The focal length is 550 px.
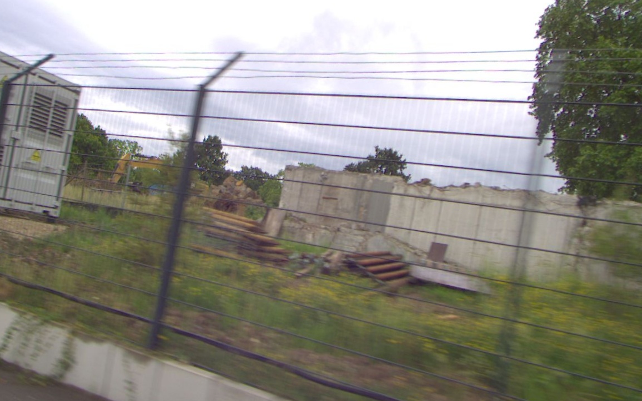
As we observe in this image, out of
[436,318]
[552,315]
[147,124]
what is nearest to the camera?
[147,124]

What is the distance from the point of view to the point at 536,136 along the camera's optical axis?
3.21 metres

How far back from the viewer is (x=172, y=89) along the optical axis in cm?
451

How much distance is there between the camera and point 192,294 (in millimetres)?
5701

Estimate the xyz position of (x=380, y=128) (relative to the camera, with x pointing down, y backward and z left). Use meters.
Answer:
(-0.44, -3.62, -0.38)

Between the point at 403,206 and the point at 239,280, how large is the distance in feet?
41.6

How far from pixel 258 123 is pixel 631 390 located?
3.45 m

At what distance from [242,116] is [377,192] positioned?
1730 centimetres

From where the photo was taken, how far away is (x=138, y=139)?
175 inches

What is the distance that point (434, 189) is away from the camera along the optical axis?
61.7 feet

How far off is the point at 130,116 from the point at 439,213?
1505 cm

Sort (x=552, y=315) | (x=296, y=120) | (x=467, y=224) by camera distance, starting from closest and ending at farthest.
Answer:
(x=296, y=120) → (x=552, y=315) → (x=467, y=224)

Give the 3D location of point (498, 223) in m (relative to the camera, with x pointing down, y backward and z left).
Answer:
(0.72, -17.74, -5.52)

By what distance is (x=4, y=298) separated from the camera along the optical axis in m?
4.85

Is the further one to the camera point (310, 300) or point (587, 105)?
point (310, 300)

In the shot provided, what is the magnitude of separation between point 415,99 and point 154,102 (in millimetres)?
2241

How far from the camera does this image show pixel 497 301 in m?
7.07

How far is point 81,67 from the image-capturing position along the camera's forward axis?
17.3 feet

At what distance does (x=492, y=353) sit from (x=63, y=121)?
30.2ft

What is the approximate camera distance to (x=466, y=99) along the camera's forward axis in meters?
3.41

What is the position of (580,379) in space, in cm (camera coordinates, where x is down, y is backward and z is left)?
(141, -461, -210)

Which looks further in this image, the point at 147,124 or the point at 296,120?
the point at 147,124

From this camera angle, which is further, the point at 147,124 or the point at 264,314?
the point at 264,314
